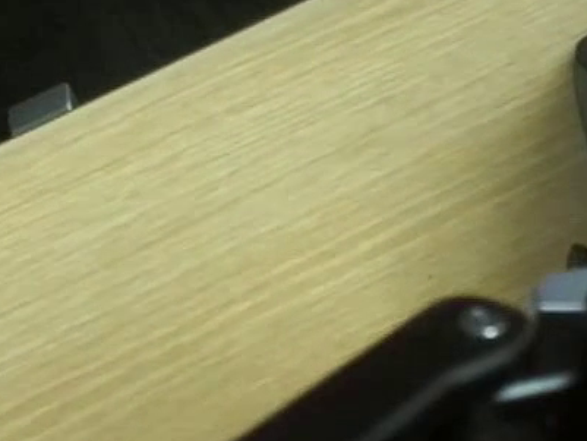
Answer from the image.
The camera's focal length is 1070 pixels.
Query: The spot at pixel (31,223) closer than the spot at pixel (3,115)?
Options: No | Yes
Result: Yes
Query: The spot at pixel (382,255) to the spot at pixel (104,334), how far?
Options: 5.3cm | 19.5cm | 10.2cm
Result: 10.2cm
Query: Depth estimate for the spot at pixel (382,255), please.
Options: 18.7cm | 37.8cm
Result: 37.8cm
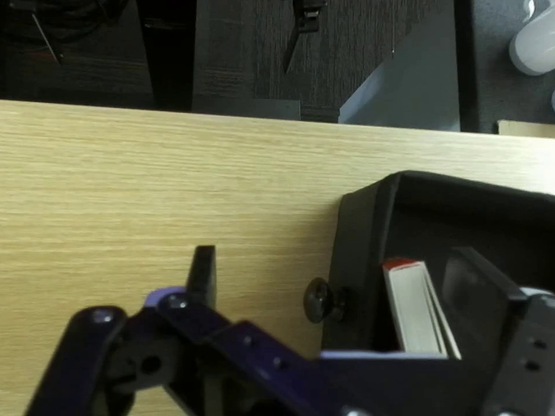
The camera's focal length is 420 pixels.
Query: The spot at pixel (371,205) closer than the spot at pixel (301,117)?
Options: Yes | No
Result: Yes
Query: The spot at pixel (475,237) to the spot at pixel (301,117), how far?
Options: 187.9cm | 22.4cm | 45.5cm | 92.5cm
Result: 92.5cm
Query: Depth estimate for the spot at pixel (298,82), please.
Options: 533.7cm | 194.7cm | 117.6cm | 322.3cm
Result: 117.6cm
